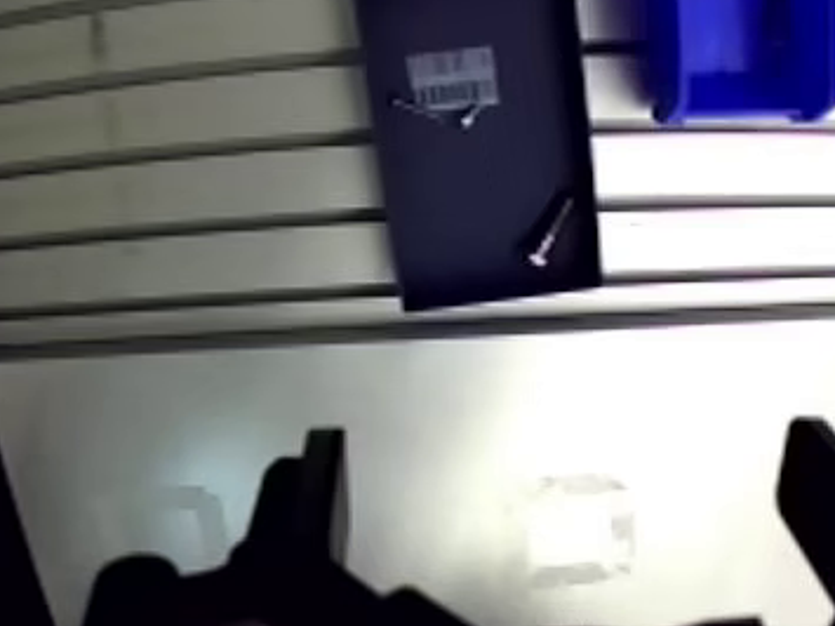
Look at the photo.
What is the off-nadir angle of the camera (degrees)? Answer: 18
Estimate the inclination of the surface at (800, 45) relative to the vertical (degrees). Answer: 6
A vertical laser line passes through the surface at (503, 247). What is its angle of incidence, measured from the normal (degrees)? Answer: 1
